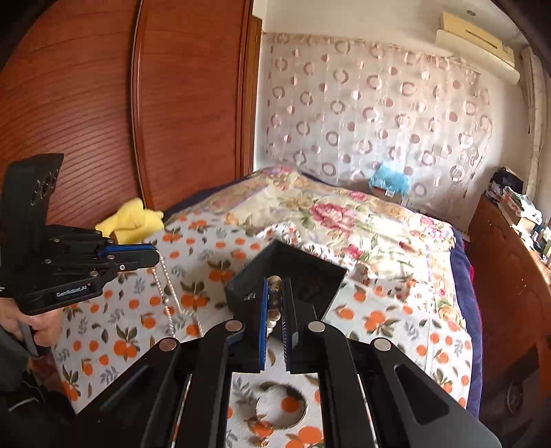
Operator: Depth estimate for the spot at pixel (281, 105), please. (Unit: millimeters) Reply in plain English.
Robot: From where the picture was taken, the spot at pixel (281, 105) is about 1927 millimeters away.
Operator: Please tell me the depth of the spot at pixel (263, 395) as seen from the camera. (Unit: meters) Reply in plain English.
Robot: Seen from the camera, the spot at pixel (263, 395) lies at a depth of 0.196 meters.
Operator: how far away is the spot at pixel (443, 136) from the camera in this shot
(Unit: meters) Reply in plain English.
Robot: The spot at pixel (443, 136) appears at a camera distance of 1.272 meters.
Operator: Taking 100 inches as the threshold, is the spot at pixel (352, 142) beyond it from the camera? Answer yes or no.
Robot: no
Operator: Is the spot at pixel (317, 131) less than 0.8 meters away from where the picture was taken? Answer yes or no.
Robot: no
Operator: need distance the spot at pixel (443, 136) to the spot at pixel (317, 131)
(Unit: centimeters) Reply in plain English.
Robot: Going straight from the spot at pixel (443, 136) to the spot at pixel (317, 131) covers 124.3 centimeters.
